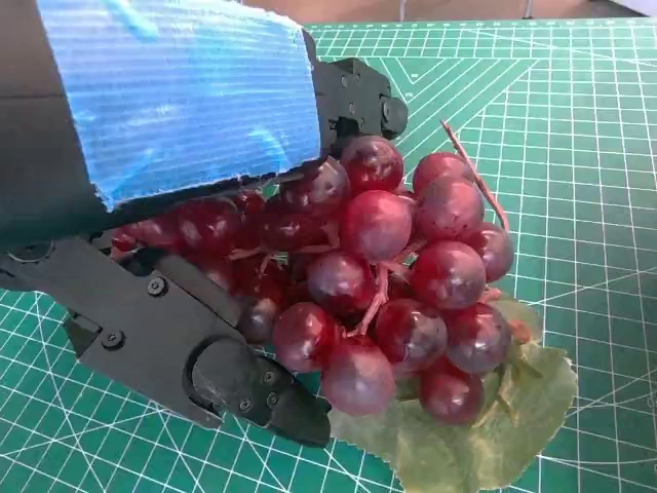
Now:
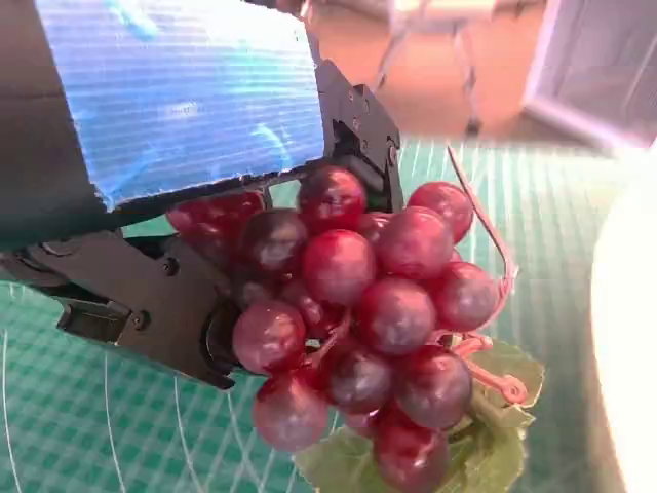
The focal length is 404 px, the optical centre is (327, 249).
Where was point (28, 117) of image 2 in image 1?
on the gripper
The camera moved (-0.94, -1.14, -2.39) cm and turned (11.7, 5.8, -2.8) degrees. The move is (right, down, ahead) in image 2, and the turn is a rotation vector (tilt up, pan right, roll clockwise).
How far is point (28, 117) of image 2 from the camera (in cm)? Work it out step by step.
Match in image 1: it moves with the camera, so can't triangulate
Estimated depth: about 4.8 cm
